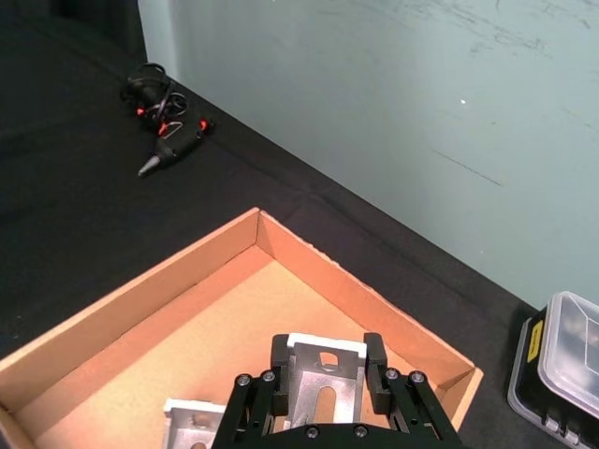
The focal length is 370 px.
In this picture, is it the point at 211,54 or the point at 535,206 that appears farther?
the point at 211,54

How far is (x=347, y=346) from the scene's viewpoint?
15.3 cm

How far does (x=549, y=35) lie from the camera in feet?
1.450

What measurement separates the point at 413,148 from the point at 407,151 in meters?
0.012

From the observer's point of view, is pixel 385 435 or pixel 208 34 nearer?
pixel 385 435

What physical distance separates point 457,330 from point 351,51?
19.83 inches

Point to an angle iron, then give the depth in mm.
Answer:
[323, 375], 170 mm

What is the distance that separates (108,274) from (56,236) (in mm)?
60

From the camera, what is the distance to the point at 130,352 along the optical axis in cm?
23.9

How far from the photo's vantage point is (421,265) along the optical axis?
1.126 ft

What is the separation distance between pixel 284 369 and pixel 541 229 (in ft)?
1.819

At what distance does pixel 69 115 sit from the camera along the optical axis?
1.377 ft

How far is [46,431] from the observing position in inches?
7.90

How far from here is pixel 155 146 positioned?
374 mm

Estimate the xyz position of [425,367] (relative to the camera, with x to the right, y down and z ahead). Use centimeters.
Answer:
(9.0, 10.1, 26.0)

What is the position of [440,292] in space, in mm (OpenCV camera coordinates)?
(125, 59, 324)

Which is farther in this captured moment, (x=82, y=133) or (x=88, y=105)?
(x=88, y=105)

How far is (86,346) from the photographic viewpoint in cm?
22.3
